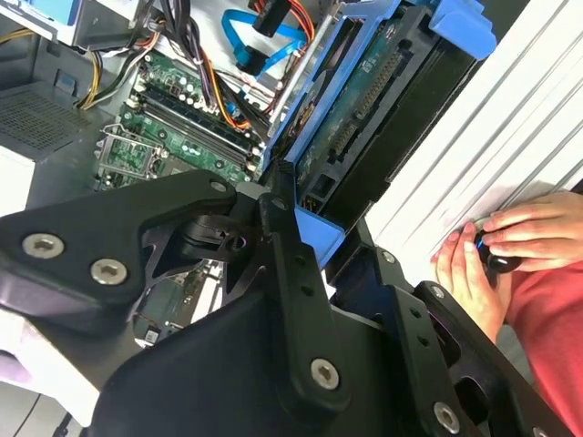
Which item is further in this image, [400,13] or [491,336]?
[491,336]

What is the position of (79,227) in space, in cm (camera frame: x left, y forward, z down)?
(4.2, 7.1, 0.2)

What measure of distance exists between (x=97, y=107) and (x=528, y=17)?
0.489m

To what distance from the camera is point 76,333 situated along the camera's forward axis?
0.209ft

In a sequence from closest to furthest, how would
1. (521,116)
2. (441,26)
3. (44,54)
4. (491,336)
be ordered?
(441,26) < (44,54) < (521,116) < (491,336)

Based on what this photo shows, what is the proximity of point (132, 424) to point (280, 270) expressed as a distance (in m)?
0.041

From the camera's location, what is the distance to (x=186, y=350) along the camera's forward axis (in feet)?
0.208

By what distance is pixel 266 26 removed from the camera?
0.709ft

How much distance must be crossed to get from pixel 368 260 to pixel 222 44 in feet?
1.182

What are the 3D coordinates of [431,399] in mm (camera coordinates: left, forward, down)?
(-27, 69, 35)

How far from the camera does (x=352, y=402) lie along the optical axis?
6.7cm

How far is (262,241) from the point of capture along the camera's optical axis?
97 millimetres

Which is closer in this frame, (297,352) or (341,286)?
(297,352)

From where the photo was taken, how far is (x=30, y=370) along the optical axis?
0.065 metres

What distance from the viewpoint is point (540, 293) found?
641mm

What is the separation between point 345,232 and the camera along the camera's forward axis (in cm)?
12.9

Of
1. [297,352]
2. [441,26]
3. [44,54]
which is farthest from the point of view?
[44,54]

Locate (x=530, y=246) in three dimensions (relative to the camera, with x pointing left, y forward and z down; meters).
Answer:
(-0.287, 0.426, 0.035)

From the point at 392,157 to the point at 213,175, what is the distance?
0.058 metres

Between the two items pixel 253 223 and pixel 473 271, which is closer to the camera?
pixel 253 223

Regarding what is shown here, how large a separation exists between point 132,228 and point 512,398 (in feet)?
0.312

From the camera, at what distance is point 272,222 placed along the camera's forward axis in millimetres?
101

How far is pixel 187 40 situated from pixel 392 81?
0.903 feet
